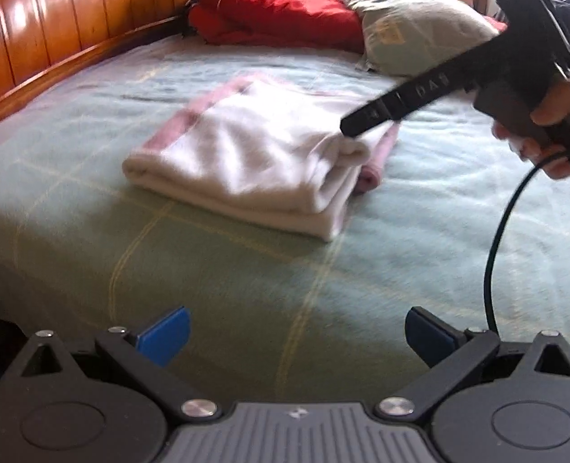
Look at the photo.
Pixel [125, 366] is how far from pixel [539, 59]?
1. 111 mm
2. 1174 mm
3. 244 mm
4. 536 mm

3. 244 mm

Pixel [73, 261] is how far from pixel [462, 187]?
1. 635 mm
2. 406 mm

2. 406 mm

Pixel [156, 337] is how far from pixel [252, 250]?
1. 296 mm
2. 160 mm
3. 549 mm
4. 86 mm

2. 160 mm

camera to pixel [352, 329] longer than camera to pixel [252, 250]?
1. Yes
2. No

2. No

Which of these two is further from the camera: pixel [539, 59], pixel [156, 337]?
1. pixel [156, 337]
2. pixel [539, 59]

2. pixel [539, 59]

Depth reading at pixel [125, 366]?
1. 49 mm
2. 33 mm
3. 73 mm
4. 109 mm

3. 73 mm

